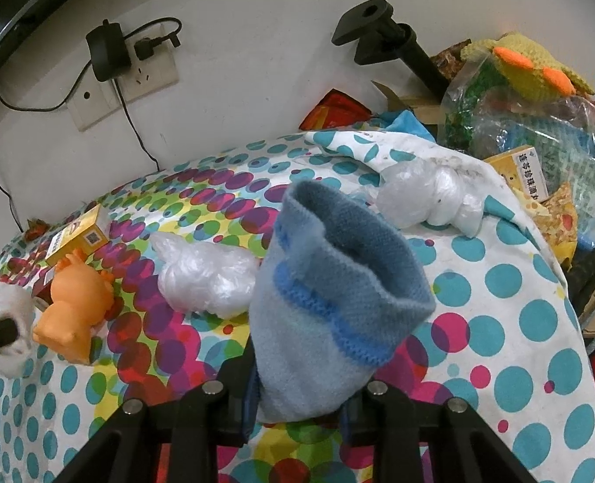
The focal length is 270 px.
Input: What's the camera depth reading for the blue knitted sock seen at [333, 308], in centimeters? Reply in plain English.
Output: Roughly 6.0 centimeters.
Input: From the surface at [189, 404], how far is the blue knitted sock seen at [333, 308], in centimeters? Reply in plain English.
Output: Roughly 5.3 centimeters.
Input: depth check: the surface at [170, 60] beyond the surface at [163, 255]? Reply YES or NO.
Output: YES
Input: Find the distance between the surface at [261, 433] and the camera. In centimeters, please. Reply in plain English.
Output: I'd estimate 10.0 centimeters.
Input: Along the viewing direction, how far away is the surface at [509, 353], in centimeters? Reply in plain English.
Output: The depth is 9.8 centimeters.
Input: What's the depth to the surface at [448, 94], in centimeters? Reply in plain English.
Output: Approximately 23.1 centimeters.
